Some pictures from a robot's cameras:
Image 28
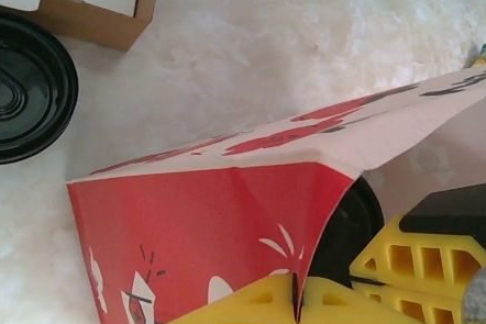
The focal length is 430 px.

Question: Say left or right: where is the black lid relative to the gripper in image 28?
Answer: Left

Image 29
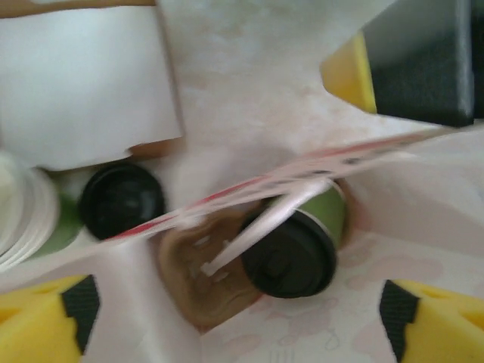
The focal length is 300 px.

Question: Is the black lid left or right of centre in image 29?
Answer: Left

